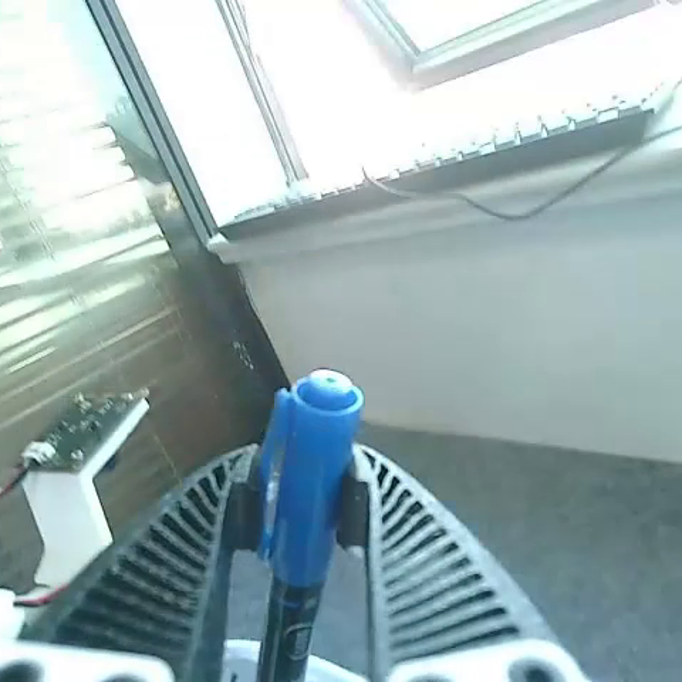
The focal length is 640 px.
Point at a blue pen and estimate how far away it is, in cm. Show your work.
Location: (306, 458)
Edge pixels: (263, 519), (334, 533)
Span in pixels = √((334 - 263)² + (533 - 519)²) = 72 px
True span ≈ 1.4 cm
Distance from the camera = focal length × true span / span in pixels = 640 × 1.4 / 72 = 12.4 cm
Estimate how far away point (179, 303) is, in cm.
81.6
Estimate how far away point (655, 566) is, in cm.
46.3
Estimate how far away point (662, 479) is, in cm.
53.6
